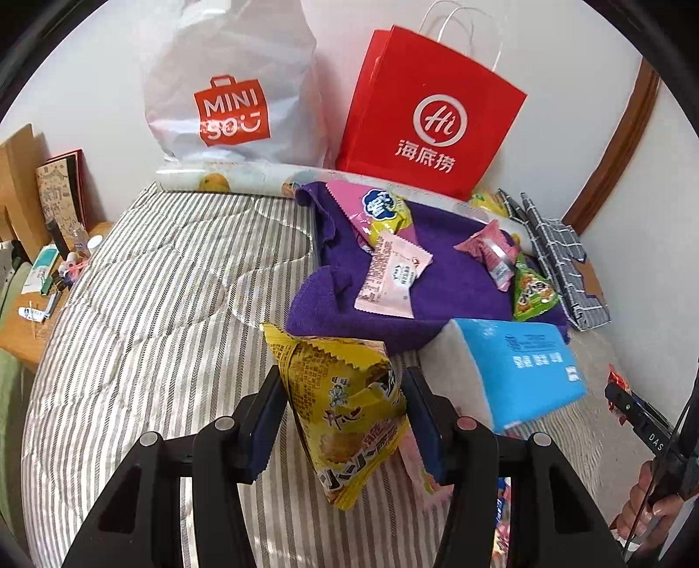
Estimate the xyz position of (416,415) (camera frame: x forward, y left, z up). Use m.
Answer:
(0.093, -0.027, -0.042)

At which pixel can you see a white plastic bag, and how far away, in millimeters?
[232,88], 212 millimeters

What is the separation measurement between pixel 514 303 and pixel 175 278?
1.237ft

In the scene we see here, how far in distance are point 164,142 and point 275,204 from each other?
190mm

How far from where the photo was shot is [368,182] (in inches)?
12.71

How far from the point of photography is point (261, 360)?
183mm

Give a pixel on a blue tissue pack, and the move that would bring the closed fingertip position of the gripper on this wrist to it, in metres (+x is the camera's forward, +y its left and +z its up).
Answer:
[520,372], offset (0.027, -0.126, -0.014)

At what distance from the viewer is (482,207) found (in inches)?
16.80

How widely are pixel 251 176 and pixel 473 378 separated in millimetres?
309

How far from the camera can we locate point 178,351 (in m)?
0.17

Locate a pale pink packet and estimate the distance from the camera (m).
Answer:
(393,275), 0.231 m

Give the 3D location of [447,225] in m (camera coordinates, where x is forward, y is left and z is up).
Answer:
(0.361, -0.150, 0.115)

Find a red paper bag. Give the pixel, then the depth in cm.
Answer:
(433, 114), 29.6 cm

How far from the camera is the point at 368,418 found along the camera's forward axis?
0.303 ft

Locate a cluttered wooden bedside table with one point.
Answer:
[26,315]

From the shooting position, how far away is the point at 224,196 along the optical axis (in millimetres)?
300

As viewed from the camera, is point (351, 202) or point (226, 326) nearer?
point (226, 326)

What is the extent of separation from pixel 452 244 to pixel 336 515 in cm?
35.3

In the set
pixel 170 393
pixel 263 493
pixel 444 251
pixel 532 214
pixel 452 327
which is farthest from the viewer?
pixel 532 214

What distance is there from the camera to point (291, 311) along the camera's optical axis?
187mm

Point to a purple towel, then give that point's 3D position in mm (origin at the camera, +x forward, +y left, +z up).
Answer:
(437,280), at (291, -105, 26)

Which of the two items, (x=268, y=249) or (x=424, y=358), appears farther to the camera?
(x=268, y=249)

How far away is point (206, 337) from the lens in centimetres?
18.1
